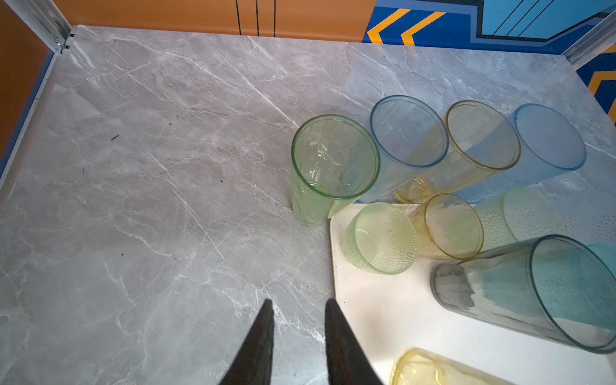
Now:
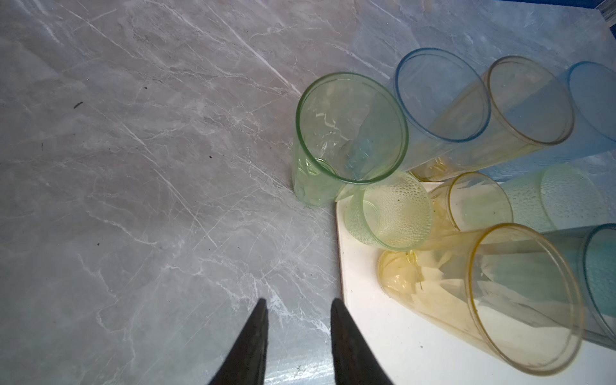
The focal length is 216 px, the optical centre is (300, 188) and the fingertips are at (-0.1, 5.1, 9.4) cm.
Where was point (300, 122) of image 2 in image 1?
[295, 153]
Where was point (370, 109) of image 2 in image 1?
[354, 141]
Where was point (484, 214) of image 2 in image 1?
[461, 231]
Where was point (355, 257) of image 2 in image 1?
[348, 273]
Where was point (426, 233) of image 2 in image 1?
[413, 257]
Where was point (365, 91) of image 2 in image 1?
[347, 128]
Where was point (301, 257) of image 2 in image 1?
[298, 270]
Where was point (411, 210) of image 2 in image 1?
[400, 238]
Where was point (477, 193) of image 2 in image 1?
[452, 213]
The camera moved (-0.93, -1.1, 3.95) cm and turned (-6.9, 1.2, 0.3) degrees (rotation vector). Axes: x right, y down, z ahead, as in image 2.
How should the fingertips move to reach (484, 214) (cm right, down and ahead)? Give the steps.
In image 1: (461, 231)
Lens distortion: small
Without the rotation = (461, 231) rotated by (6.9, -1.2, -0.3) degrees = (452, 203)
Disparity in x = 452 - 484 = -32 px
Pixels from centre = 452 - 300 = 152 px
Depth = (focal length · move right - pixels from centre · move ahead) / disparity = (216 · (-0.93) - 152 · 3.95) / (-32) = (-200.88 - 600.4) / (-32) = -801.28 / (-32) = 25.0 cm
Right of the camera ≈ 21.3 cm
Down from the camera ≈ 2.8 cm
Offset = (right, down, depth) - fingertips = (21.3, 2.8, 25.0) - (-0.1, 5.1, 9.4) = (21.4, -2.3, 15.6) cm
Is that point where the fingertips would close? no
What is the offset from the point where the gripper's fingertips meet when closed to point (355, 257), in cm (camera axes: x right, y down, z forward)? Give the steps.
In image 1: (348, 273)
Lens distortion: small, but non-square pixels can throw off triangulation
Depth ≈ 26.6 cm
Right of the camera ≈ 6.8 cm
Down from the camera ≈ 7.9 cm
Offset = (right, down, depth) - fingertips = (6.8, 7.9, 26.6) - (-0.1, 5.1, 9.4) = (6.9, 2.8, 17.2) cm
Is that point where the fingertips would close? no
